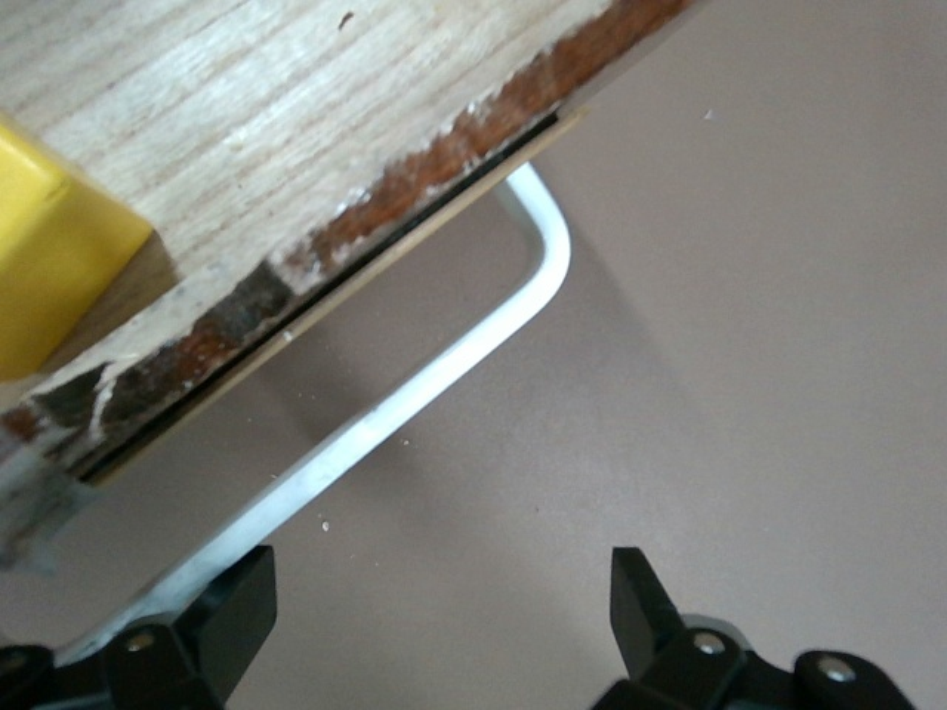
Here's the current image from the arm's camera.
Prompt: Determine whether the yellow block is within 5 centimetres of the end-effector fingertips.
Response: No.

